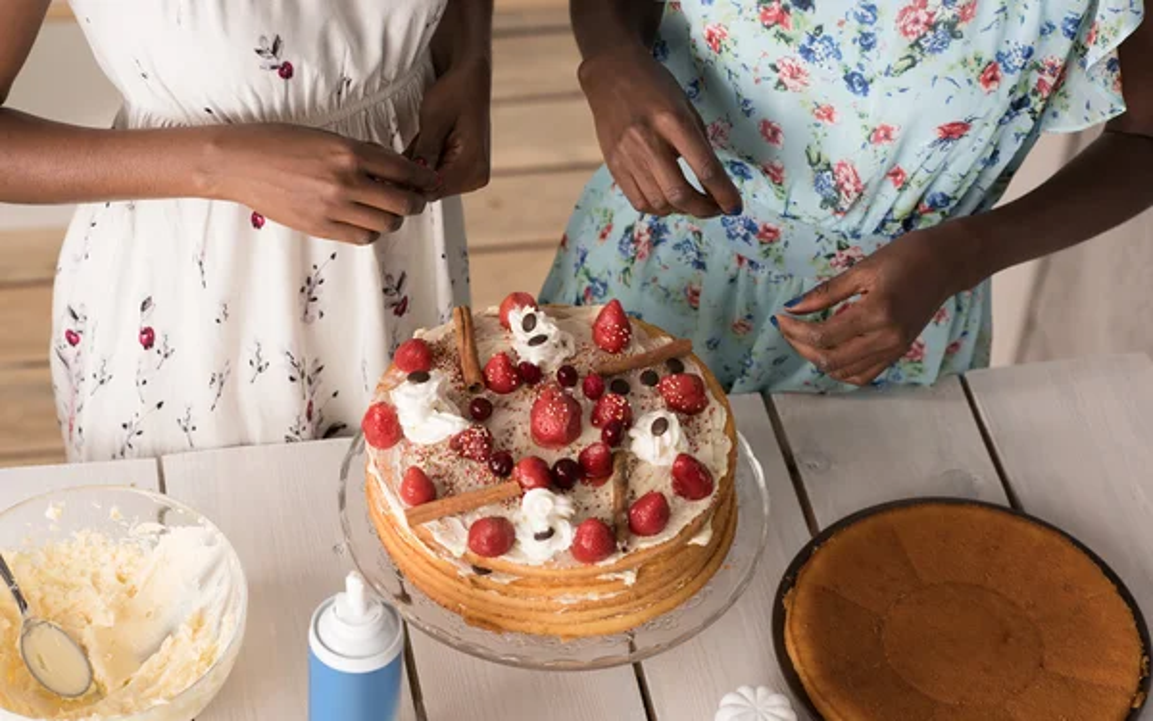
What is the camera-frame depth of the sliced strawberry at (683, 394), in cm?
136.1
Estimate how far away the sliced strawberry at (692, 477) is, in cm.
128.3
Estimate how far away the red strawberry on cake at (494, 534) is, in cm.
122.4
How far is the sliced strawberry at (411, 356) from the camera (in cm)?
138.3
